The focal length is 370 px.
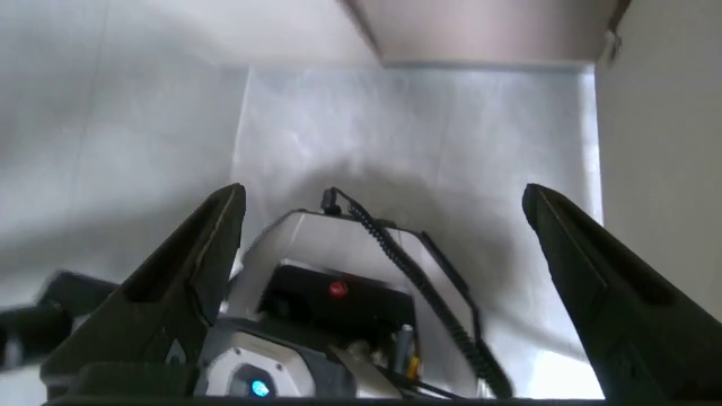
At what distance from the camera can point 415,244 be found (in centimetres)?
58.7

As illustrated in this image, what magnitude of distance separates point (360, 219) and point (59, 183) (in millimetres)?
545

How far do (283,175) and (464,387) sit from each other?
0.65m

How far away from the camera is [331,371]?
18.03 inches

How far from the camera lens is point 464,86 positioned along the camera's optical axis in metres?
0.79

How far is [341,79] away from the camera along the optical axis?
2.975 feet

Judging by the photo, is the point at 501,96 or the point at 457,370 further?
the point at 501,96

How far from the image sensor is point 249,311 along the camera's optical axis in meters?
0.64

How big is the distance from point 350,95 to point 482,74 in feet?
1.01

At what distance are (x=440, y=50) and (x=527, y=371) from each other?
63.4 cm

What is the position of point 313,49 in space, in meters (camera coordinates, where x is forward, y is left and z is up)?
(0.696, 0.089, 0.290)

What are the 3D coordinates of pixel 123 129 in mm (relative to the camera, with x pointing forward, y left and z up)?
(747, 484, 149)

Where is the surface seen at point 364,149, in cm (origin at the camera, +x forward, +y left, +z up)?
(88.1, -1.2, 12.6)

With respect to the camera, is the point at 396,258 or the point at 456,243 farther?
the point at 456,243

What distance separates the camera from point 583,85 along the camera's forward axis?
70.7 cm

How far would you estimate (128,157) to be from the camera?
0.77 m

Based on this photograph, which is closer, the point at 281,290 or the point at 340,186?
the point at 281,290

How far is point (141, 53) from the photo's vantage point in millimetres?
742

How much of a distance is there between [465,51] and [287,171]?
53.5cm

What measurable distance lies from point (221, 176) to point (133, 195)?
249 mm

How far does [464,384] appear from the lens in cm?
53.3
